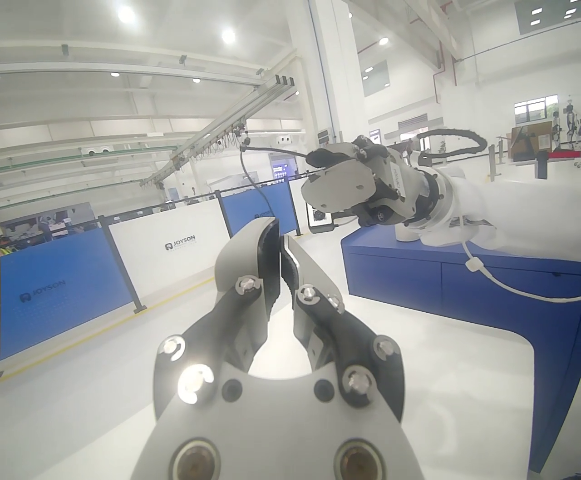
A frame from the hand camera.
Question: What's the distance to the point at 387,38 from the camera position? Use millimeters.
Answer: 5054mm

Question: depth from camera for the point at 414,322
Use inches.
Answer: 21.3in

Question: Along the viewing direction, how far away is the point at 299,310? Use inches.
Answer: 3.4in

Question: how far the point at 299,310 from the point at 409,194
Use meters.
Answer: 0.192m

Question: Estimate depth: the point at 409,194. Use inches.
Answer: 8.5in

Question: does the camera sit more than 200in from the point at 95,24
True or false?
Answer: False

